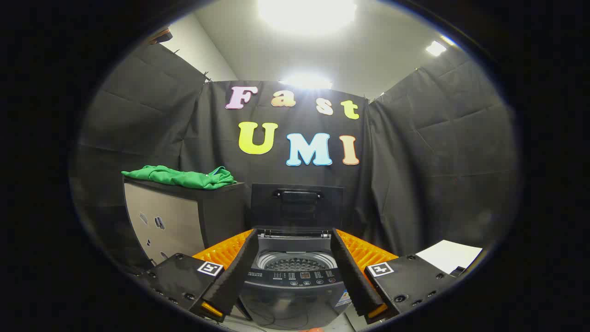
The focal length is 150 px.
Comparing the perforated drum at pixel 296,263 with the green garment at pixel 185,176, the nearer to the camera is the green garment.
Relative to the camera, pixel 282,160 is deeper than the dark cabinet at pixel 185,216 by 35.0 inches.
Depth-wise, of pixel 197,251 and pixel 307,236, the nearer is pixel 197,251.
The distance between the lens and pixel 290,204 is 21.9 inches.
